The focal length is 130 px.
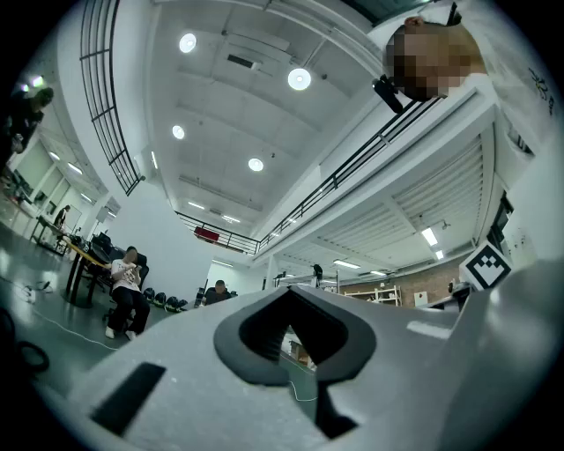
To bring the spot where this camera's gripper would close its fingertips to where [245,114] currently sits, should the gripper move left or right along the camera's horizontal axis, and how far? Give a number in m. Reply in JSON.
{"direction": "left", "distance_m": 1.319}

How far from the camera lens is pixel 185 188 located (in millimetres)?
6689

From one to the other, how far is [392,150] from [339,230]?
1.901 m

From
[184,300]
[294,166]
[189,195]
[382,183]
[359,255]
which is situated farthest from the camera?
[189,195]

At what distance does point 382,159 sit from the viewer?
1.514m

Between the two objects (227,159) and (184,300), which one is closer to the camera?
(184,300)

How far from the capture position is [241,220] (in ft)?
29.453

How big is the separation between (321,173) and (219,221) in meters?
7.794

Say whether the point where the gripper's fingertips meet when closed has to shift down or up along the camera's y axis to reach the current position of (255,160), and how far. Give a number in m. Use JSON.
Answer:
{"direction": "up", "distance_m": 2.054}

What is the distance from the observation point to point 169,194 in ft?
19.902

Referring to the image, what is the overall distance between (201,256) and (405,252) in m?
6.754

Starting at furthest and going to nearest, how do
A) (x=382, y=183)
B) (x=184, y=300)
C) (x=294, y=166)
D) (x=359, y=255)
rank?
(x=294, y=166), (x=359, y=255), (x=184, y=300), (x=382, y=183)

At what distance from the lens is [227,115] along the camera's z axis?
142.20 inches

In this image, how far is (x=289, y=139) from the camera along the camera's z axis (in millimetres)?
4243

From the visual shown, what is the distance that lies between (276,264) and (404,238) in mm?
3701

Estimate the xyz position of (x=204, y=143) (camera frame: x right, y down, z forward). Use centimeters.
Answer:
(-326.8, -329.1, 446.2)

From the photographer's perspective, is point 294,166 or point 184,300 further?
point 294,166

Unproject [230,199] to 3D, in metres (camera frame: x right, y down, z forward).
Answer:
(-3.112, -1.375, 7.216)

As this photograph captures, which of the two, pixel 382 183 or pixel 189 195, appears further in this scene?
pixel 189 195

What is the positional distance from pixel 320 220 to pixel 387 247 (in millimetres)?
2591

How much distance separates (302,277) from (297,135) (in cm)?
441.4

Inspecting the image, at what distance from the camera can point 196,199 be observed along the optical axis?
747.0 centimetres

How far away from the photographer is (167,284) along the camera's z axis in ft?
9.251

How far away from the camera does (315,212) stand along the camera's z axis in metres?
2.549

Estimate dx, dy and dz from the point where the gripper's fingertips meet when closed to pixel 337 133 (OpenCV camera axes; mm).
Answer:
(1456, -2592, 3070)

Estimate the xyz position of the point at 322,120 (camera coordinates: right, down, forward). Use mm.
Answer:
(1182, -3299, 3528)

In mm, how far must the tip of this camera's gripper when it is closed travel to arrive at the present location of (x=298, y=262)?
4978
